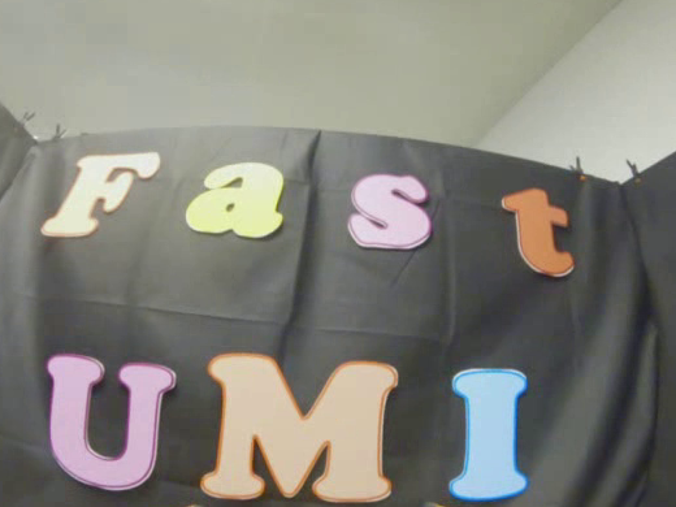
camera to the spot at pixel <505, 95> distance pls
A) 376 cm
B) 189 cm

B) 189 cm

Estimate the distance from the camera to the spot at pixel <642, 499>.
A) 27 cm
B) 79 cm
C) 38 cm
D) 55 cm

D) 55 cm

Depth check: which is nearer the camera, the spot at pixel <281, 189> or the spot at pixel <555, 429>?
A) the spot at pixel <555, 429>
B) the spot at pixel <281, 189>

A) the spot at pixel <555, 429>

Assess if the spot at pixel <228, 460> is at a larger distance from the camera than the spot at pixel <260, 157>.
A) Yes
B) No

B) No

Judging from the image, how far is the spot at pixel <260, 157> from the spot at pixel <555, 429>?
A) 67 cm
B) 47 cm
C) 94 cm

C) 94 cm

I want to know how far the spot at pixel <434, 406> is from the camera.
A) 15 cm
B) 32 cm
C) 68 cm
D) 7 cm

C) 68 cm

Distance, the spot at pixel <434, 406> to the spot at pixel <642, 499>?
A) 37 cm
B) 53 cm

B) 53 cm

